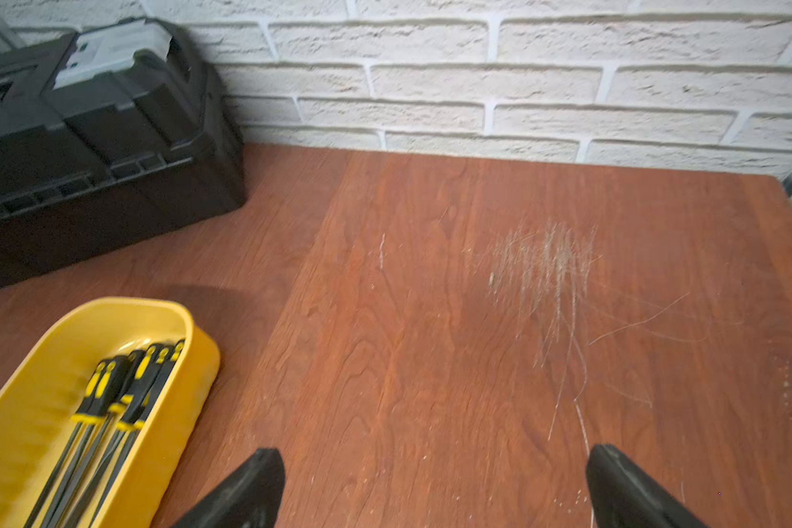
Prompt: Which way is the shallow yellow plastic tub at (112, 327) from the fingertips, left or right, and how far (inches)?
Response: left by 14.2

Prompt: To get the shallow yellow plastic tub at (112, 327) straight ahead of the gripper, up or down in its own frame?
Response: down

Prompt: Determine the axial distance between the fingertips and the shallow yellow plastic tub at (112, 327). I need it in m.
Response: 0.232

